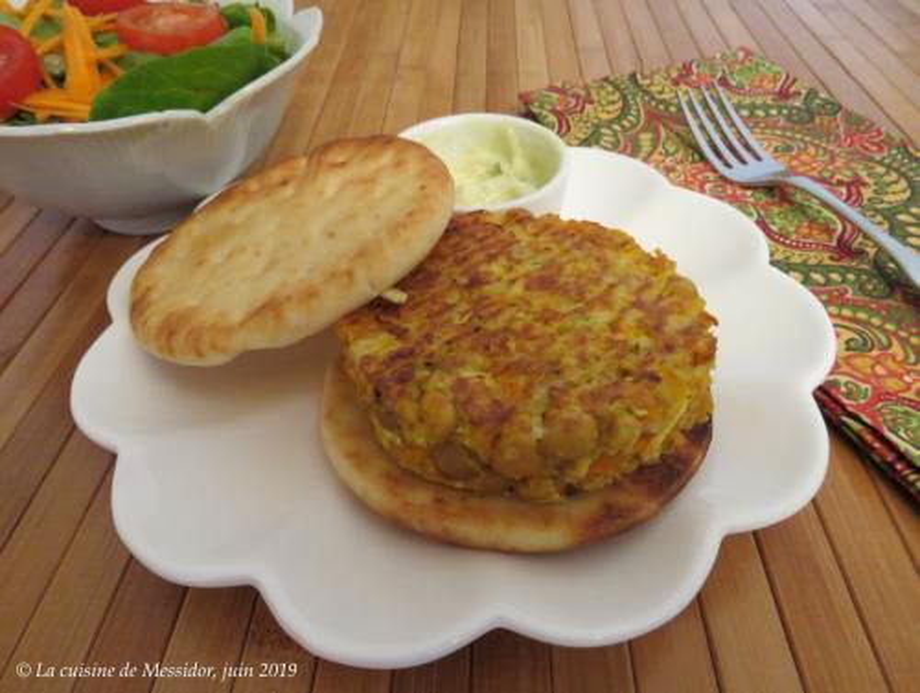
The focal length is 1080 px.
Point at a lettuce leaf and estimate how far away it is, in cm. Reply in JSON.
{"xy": [184, 79], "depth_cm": 40.1}
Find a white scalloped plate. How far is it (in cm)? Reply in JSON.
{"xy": [420, 590], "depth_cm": 27.3}
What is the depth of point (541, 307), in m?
0.303
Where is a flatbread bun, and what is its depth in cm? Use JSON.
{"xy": [492, 510], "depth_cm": 28.3}
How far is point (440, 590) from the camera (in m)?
0.272
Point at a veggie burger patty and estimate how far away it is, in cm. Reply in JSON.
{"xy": [534, 357], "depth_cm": 28.7}
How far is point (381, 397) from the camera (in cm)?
28.7
